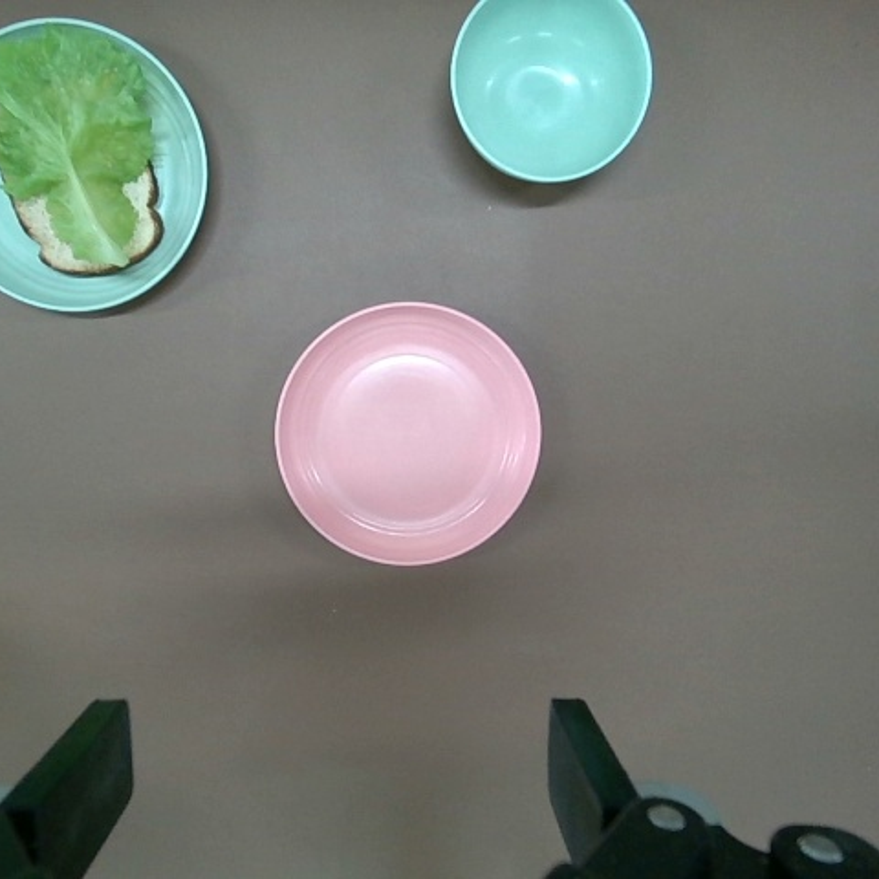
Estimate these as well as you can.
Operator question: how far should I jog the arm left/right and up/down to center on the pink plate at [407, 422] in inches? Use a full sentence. To point right at the pink plate, I need to shift 1.0 in to the right and 1.9 in up.
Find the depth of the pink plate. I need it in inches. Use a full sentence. From the viewpoint of this photo, the pink plate is 21.8 in away.
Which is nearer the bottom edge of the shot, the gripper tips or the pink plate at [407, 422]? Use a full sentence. The gripper tips are nearer the bottom of the shot than the pink plate at [407, 422].
